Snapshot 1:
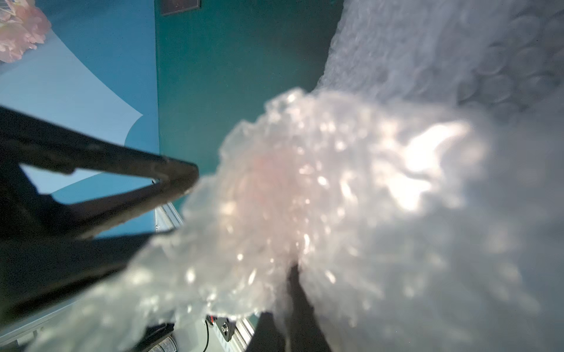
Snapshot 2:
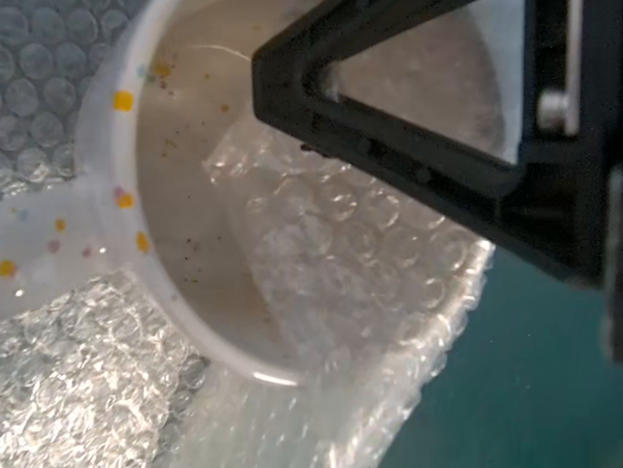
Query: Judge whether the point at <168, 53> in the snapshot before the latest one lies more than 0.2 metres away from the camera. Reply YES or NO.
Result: YES
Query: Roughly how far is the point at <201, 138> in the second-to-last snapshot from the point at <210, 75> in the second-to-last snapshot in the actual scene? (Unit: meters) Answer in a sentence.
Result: The 3D distance between the point at <201, 138> in the second-to-last snapshot and the point at <210, 75> in the second-to-last snapshot comes to 0.086 metres.
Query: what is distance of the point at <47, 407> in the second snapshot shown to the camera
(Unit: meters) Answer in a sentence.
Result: The camera depth at the point at <47, 407> in the second snapshot shown is 0.181 metres.
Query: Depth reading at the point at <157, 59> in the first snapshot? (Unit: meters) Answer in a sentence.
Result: The camera is separated from the point at <157, 59> in the first snapshot by 0.408 metres.
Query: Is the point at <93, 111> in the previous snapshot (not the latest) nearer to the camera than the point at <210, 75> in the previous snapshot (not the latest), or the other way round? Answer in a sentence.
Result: Between the point at <210, 75> in the previous snapshot (not the latest) and the point at <93, 111> in the previous snapshot (not the latest), the lens is nearest to the point at <210, 75> in the previous snapshot (not the latest).
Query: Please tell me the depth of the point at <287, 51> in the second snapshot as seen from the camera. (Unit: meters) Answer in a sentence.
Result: Seen from the camera, the point at <287, 51> in the second snapshot lies at a depth of 0.126 metres.
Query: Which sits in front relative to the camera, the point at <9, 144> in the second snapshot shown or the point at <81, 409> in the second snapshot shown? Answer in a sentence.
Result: Looking at the point at <9, 144> in the second snapshot shown and the point at <81, 409> in the second snapshot shown, the camera sits closer to the point at <9, 144> in the second snapshot shown.
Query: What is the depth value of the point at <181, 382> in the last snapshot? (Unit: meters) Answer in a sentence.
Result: The camera is separated from the point at <181, 382> in the last snapshot by 0.202 metres.
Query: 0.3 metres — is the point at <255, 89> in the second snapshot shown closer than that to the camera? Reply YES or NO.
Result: YES
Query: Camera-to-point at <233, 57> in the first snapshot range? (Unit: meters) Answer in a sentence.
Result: The depth of the point at <233, 57> in the first snapshot is 0.221 metres.
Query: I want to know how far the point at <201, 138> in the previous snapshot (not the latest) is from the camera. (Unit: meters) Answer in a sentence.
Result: The camera sees the point at <201, 138> in the previous snapshot (not the latest) at a depth of 0.301 metres.
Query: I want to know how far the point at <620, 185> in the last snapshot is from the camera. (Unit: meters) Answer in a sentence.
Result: The distance between the lens and the point at <620, 185> in the last snapshot is 0.069 metres.
